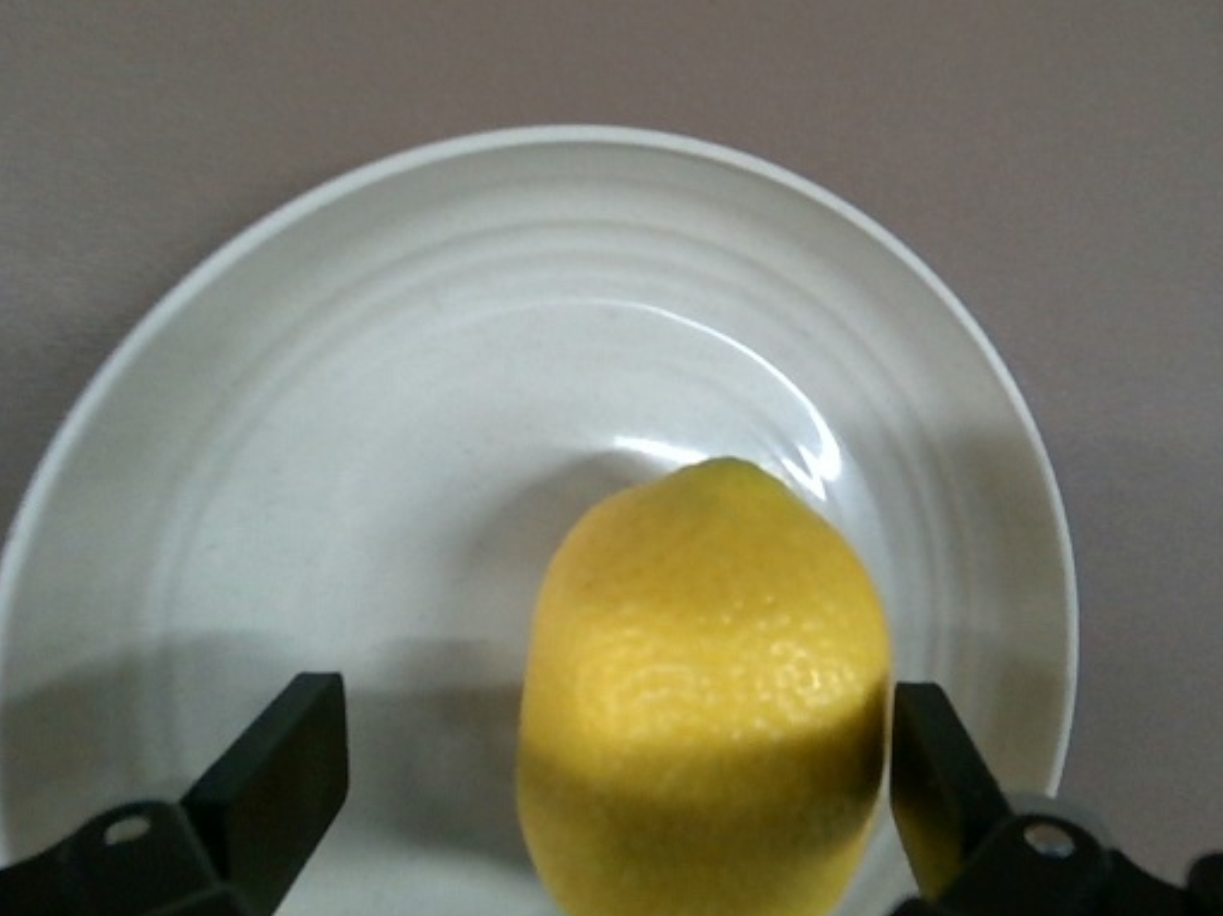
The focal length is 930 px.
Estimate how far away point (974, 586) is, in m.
0.199
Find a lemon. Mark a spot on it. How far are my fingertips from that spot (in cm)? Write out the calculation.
Where the fingertips would meet: at (620, 726), depth ≈ 16.4 cm
Lemon: at (706, 696), depth ≈ 13.0 cm
Forward = object depth - fingertip depth = 13.0 - 16.4 = -3.4 cm
Right of the fingertips ≈ 1.4 cm
Down from the fingertips ≈ -1.7 cm
Straight-line distance = √(forward² + right² + down²) = √((-3.4)² + 1.4² + (-1.7)²) = 4.1 cm
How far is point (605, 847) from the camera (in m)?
0.131
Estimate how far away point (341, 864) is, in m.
0.164
